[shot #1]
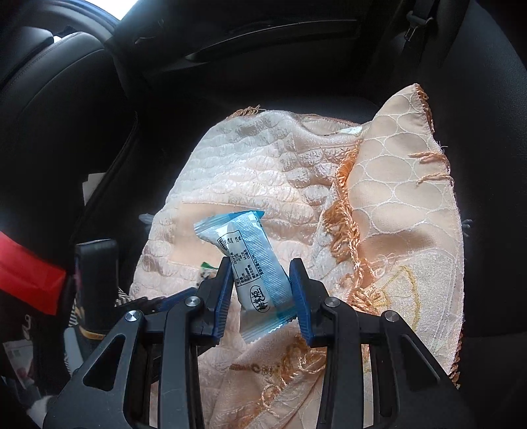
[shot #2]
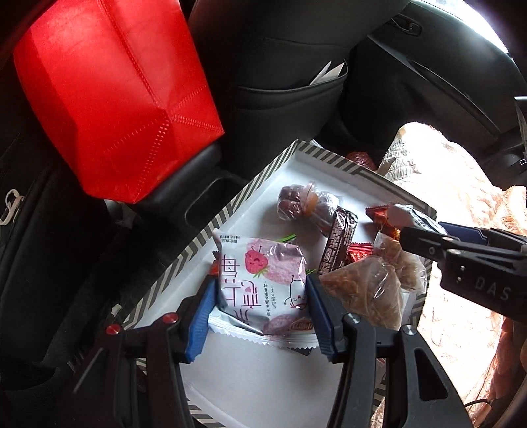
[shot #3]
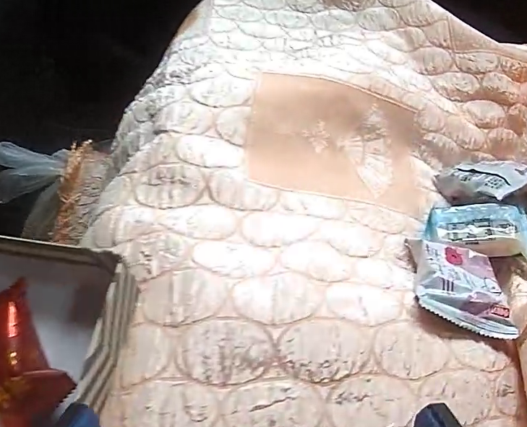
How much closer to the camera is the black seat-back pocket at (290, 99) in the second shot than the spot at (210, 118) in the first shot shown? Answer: 30.8 cm
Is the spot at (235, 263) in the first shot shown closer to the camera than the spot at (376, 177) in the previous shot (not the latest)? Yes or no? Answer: yes
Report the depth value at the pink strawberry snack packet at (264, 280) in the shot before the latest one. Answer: around 11.2 cm
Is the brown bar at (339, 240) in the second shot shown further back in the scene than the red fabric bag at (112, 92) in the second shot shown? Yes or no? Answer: yes
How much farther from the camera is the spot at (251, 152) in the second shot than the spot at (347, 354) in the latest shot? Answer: 7.0 cm
